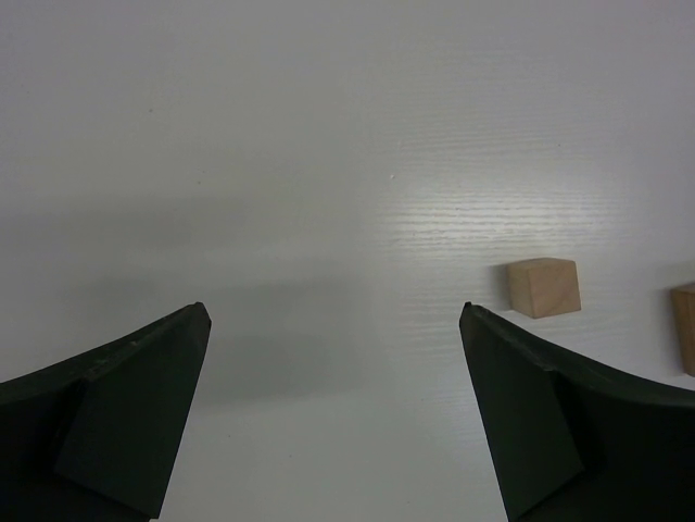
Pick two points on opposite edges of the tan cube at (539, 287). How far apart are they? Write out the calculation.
Actual size: about 4.0 cm
Edge pixels: (508, 292), (578, 283)
Size in the image = sqrt((578 - 508)^2 + (292 - 283)^2) = 71 px
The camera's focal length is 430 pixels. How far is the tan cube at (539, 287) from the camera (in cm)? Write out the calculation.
Depth = focal length * actual size / size in the image = 430 * 4.0 / 71 = 24.2 cm
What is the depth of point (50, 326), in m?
0.256
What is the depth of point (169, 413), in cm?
12.0
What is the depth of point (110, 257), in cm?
25.5
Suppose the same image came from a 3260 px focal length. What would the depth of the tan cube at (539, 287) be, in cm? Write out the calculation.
Depth = focal length * actual size / size in the image = 3260 * 4.0 / 71 = 183.7 cm
